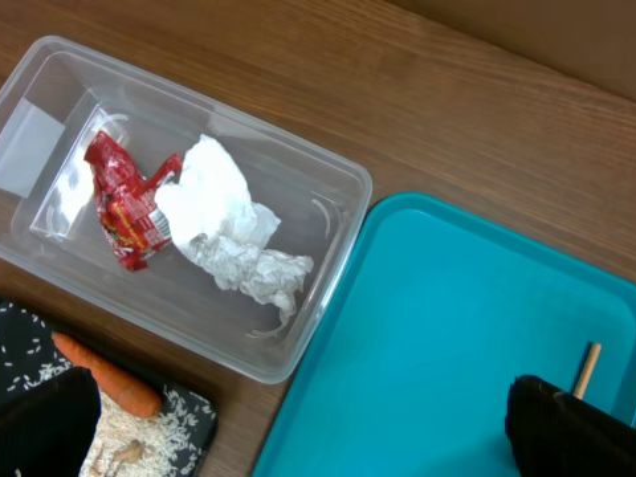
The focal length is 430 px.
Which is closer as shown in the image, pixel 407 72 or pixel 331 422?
pixel 331 422

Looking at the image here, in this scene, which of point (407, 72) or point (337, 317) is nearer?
point (337, 317)

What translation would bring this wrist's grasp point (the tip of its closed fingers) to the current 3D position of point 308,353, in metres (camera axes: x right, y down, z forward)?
(-0.006, 0.077, 0.323)

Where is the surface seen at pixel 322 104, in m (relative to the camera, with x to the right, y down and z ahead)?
(0.005, -0.144, 0.463)

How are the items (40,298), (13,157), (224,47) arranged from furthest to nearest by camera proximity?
(224,47), (40,298), (13,157)

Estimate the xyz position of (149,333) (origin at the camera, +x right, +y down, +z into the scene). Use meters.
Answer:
(-0.170, 0.095, 0.426)

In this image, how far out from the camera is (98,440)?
0.398 m

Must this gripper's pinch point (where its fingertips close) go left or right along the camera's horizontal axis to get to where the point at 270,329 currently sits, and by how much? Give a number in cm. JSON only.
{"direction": "left", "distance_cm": 4.3}

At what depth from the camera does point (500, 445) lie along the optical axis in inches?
16.14

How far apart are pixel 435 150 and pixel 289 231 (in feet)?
0.576

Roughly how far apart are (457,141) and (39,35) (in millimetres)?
478

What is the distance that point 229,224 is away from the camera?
1.332 ft

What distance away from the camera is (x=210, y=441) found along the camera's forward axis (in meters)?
0.410

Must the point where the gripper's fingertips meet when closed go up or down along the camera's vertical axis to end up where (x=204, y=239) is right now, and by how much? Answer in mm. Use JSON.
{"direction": "up", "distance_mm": 33}

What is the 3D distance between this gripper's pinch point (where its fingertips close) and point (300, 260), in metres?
0.317

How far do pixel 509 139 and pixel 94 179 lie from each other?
16.81 inches

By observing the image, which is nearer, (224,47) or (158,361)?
(158,361)

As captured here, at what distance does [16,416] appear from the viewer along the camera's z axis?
68mm

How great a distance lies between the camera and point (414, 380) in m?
0.419

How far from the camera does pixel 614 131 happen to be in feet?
1.512

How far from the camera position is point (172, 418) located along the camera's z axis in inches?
16.06

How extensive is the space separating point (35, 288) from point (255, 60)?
334 mm

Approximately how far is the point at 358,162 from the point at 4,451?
41.4 centimetres

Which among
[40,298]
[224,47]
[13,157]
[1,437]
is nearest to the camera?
[1,437]

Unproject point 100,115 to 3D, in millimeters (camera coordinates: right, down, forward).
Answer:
(-232, -131, 450)

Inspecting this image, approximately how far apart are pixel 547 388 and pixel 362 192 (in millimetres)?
269

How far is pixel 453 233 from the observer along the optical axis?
439 mm
